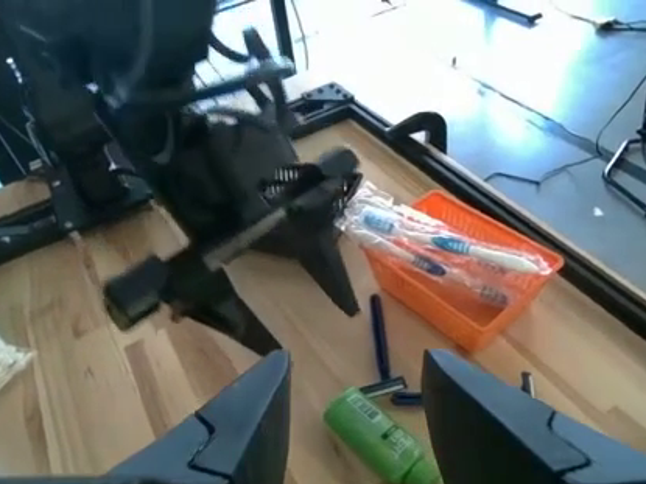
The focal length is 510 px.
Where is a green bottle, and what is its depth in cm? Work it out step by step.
Pixel: (388, 448)
Edges: (365, 464), (398, 427)
Apparent size = √((398 − 365)² + (464 − 427)²) = 50 px
Physical size ≈ 3.8 cm
Distance from the camera = focal length × physical size / apparent size = 510 × 3.8 / 50 = 38.8 cm
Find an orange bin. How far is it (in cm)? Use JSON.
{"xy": [459, 318], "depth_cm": 42.4}
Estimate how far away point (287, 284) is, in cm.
54.1
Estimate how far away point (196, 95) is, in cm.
26.6
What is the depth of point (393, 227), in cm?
45.5
